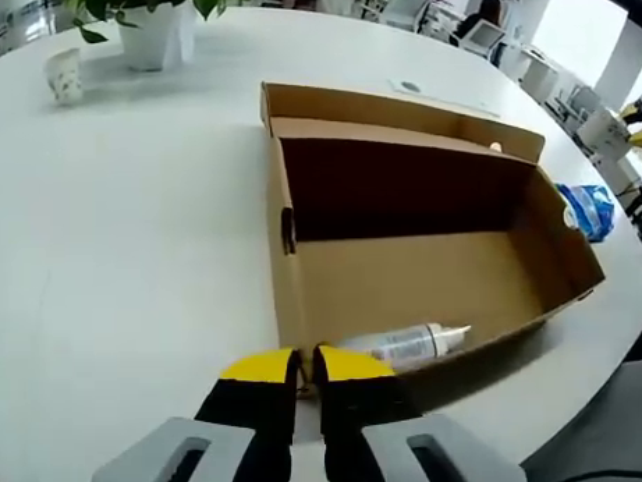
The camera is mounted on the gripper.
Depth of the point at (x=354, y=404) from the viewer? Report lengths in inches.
About 2.9 in.
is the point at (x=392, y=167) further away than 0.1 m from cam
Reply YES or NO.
YES
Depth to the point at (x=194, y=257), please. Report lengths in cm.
Somewhere near 22.5 cm.
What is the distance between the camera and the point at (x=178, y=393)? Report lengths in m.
The camera is 0.166 m from the point at (x=178, y=393).
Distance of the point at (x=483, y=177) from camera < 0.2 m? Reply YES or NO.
NO
